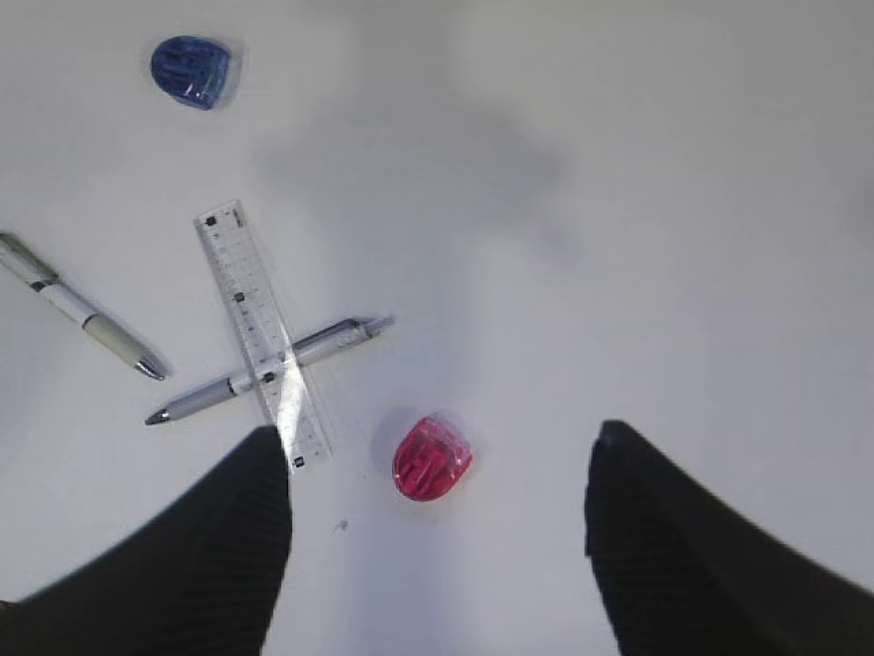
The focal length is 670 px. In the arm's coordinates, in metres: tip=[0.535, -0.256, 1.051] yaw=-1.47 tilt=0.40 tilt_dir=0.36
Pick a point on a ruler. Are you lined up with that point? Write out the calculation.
Ruler: pixel (260, 330)
Spot straight below the gripper: (474, 330)
Error right in the image ≈ -0.124 m
Error up in the image ≈ -0.001 m
Image right, in the arm's axes = (cos(yaw), sin(yaw)) = (cos(-1.47), sin(-1.47)) = (0.101, -0.995)
Image up, in the arm's axes = (-sin(yaw), cos(yaw)) = (0.995, 0.101)
Move = error right · image right + error up · image up = -0.124 · (0.101, -0.995) + (-0.001) · (0.995, 0.101) = (-0.014, 0.123) m
Target = tip + move = (0.535, -0.256) + (-0.014, 0.123) = (0.521, -0.133) m
Distance to move = √((-0.014)² + 0.123²) = 0.124 m
Lined up (within 0.02 m)? 0.124 ≥ 0.02, so no
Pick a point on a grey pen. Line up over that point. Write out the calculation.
Grey pen: pixel (265, 372)
Spot straight below the gripper: (474, 330)
Error right in the image ≈ -0.119 m
Error up in the image ≈ -0.024 m
Image right, in the arm's axes = (cos(yaw), sin(yaw)) = (cos(-1.47), sin(-1.47)) = (0.101, -0.995)
Image up, in the arm's axes = (-sin(yaw), cos(yaw)) = (0.995, 0.101)
Move = error right · image right + error up · image up = -0.119 · (0.101, -0.995) + (-0.024) · (0.995, 0.101) = (-0.036, 0.116) m
Target = tip + move = (0.535, -0.256) + (-0.036, 0.116) = (0.499, -0.140) m
Distance to move = √((-0.036)² + 0.116²) = 0.121 m
Lined up before moving (within 0.02 m)? 0.121 ≥ 0.02, so no
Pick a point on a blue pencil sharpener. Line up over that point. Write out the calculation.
Blue pencil sharpener: pixel (193, 71)
Spot straight below the gripper: (474, 330)
Error right in the image ≈ -0.162 m
Error up in the image ≈ 0.148 m
Image right, in the arm's axes = (cos(yaw), sin(yaw)) = (cos(-1.47), sin(-1.47)) = (0.101, -0.995)
Image up, in the arm's axes = (-sin(yaw), cos(yaw)) = (0.995, 0.101)
Move = error right · image right + error up · image up = -0.162 · (0.101, -0.995) + 0.148 · (0.995, 0.101) = (0.131, 0.176) m
Target = tip + move = (0.535, -0.256) + (0.131, 0.176) = (0.666, -0.080) m
Distance to move = √(0.131² + 0.176²) = 0.219 m
Lined up before moving (within 0.02 m)? 0.219 ≥ 0.02, so no
